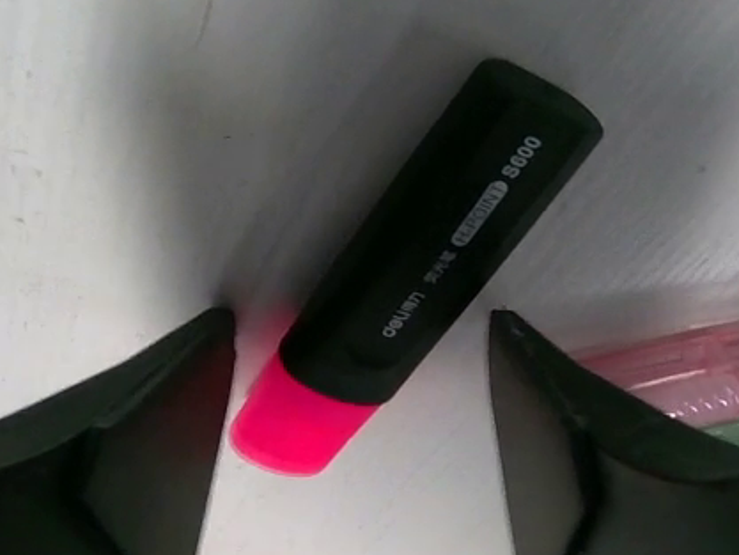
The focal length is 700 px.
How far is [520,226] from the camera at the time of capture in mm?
119

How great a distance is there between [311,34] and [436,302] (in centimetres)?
5.2

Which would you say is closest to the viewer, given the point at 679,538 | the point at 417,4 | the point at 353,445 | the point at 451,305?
the point at 679,538

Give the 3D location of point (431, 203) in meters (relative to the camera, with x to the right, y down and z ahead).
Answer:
(0.010, -0.012, 0.114)

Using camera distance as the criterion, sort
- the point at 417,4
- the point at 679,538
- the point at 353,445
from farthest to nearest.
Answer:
1. the point at 353,445
2. the point at 417,4
3. the point at 679,538

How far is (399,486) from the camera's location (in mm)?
201

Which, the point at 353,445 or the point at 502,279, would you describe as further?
the point at 353,445

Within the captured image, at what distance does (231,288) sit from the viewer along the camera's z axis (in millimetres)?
143

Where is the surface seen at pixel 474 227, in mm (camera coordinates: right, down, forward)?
(18, -8, 116)

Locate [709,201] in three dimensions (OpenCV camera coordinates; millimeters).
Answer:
(64, -14, 129)

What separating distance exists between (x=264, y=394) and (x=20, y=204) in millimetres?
61

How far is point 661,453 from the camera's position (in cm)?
7.3

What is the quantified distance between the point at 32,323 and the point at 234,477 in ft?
0.24

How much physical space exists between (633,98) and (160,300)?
3.89 inches

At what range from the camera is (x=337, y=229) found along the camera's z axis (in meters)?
0.13

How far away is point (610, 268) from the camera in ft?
0.46

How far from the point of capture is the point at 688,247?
0.14 metres

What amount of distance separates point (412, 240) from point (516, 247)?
0.03m

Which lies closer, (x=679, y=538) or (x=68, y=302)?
(x=679, y=538)

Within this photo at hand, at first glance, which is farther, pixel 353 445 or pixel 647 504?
pixel 353 445

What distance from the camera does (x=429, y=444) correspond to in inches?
7.33

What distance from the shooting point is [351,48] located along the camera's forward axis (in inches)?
4.17

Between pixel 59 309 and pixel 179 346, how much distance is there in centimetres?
4.3
